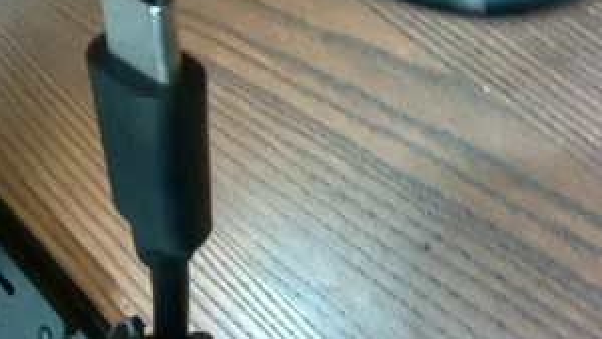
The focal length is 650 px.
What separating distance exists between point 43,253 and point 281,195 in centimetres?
14.9

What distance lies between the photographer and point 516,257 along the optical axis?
25.4cm

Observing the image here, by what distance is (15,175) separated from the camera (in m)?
0.347

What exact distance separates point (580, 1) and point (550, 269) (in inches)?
3.66

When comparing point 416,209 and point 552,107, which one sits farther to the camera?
point 416,209

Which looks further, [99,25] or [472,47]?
[99,25]

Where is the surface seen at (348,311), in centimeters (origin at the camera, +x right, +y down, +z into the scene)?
(1.8, 5.9, 28.3)

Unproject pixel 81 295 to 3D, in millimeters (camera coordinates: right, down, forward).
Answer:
(-117, 68, 338)

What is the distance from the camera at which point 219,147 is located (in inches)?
11.55

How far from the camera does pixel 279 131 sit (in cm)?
28.1

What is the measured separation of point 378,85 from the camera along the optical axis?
262 millimetres

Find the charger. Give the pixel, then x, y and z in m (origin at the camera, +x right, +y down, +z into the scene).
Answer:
[151,137], at (-0.018, -0.004, 0.075)

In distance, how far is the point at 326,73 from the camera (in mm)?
269

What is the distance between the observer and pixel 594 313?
0.811 feet

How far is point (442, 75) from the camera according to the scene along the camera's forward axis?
0.252m

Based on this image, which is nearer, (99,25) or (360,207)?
(360,207)

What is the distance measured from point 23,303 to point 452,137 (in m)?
0.225

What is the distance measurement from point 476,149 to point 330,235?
68mm
